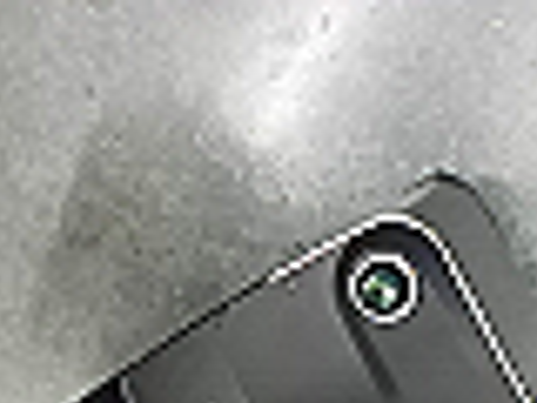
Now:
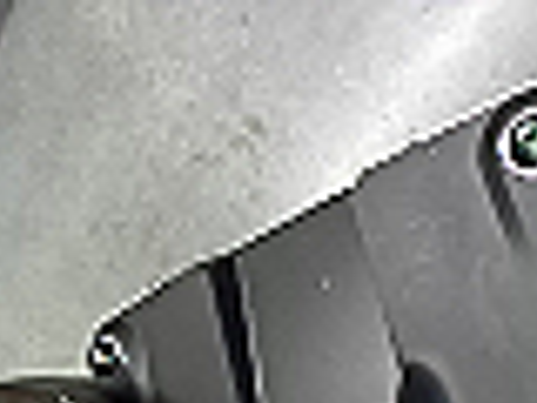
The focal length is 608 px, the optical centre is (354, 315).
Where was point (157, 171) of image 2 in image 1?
[33, 255]
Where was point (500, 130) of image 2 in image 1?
[349, 274]
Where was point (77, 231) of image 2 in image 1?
out of view
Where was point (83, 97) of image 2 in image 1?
out of view
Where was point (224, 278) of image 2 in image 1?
out of view
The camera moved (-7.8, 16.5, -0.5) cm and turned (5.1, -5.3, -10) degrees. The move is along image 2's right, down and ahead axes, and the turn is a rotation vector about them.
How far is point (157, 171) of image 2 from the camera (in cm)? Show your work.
In image 1: (33, 255)
Lens distortion: small
Corrected for the turn = (33, 255) rotated by (-5.1, 5.3, 10) degrees = (114, 263)
Shift in y = 263 - 171 = 92 px
Pixels from centre = 263 - 315 = -52 px
Depth = (focal length * move down - pixels from centre * move ahead) / shift = (608 * 16.5 - (-52) * (-0.5)) / 92 = (10032 - 26) / 92 = 10006 / 92 = 108.8 cm
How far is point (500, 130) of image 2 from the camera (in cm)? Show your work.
In image 1: (349, 274)
Lens distortion: small
Corrected for the turn = (349, 274) rotated by (-5.1, 5.3, 10) degrees = (408, 333)
Shift in y = 333 - 130 = 203 px
Pixels from centre = 333 - 315 = 18 px
Depth = (focal length * move down - pixels from centre * move ahead) / shift = (608 * 16.5 - 18 * (-0.5)) / 203 = (10032 - (-9)) / 203 = 10041 / 203 = 49.5 cm
